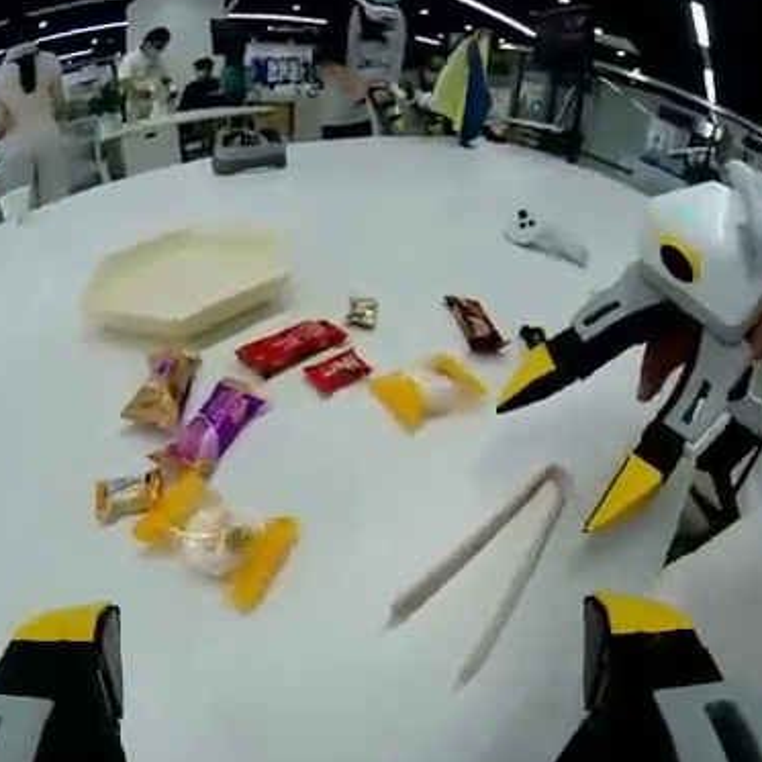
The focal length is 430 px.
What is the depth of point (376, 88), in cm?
127.5
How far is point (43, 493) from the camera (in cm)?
22.3
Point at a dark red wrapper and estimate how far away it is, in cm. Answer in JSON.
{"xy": [299, 342], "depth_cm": 32.6}
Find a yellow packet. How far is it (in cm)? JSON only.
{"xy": [430, 391], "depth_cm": 28.3}
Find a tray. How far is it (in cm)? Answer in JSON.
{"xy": [176, 284], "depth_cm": 40.9}
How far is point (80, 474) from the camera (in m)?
0.237
